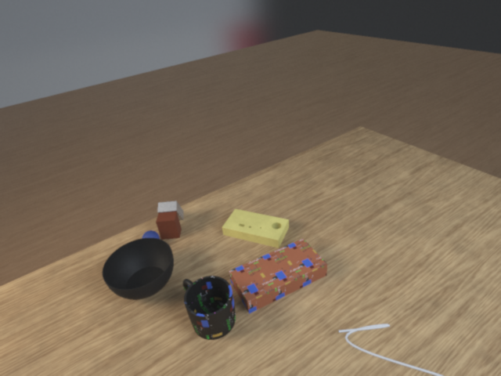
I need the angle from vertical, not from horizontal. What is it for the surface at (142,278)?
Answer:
90 degrees
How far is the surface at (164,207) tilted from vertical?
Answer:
58 degrees
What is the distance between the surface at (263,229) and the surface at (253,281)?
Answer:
159 mm
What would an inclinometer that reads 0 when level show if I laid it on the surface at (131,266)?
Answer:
50 degrees
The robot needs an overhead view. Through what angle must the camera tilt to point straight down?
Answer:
55 degrees
